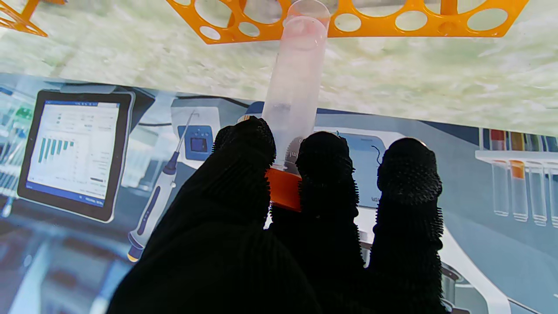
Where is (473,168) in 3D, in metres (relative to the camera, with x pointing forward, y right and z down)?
(0.530, 0.441, 0.027)

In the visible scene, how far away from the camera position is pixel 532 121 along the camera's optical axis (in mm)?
304

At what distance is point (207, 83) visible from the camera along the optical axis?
1.427ft

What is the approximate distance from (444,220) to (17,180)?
121.5 centimetres

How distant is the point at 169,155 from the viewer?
659mm

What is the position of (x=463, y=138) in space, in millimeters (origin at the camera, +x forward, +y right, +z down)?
(550, 435, -40)

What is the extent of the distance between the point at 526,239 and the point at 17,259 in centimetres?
126.5

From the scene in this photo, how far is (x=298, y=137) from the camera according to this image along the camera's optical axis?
0.424ft

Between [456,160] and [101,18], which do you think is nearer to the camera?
[101,18]

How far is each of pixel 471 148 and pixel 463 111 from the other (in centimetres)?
29.2

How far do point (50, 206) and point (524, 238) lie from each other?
3.925 ft

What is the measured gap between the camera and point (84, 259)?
2.039 ft

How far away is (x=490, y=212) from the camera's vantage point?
0.498m

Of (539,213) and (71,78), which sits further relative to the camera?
(71,78)

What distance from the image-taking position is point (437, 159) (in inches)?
21.44

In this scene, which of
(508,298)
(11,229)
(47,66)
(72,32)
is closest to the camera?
(72,32)

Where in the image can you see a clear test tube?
(296,87)

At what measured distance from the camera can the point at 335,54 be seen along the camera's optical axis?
26.9cm
